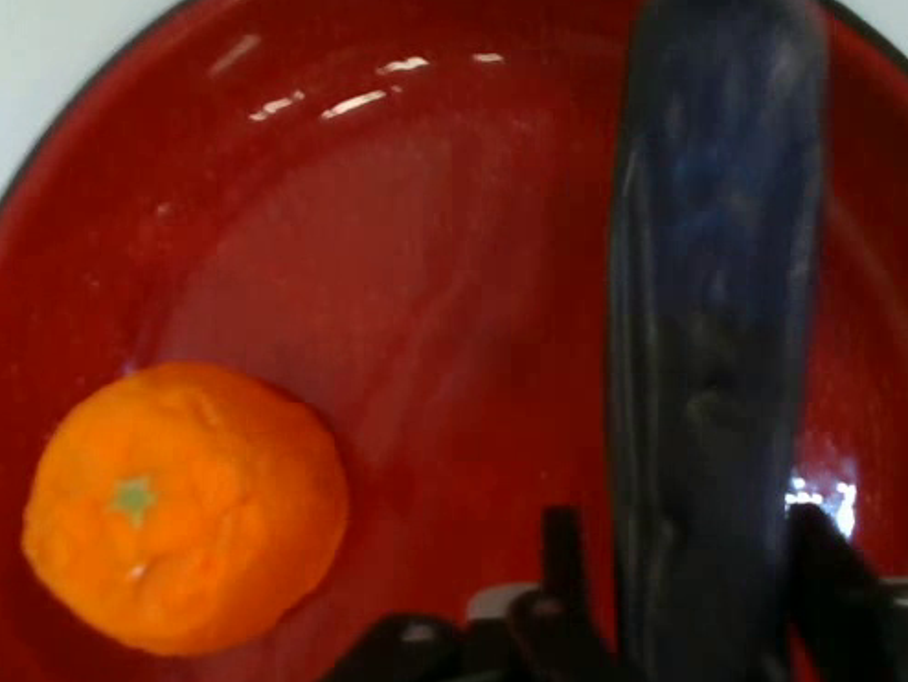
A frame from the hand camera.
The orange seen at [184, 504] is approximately 6.9 centimeters in width.
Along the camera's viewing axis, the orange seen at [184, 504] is 21.6 centimeters out.
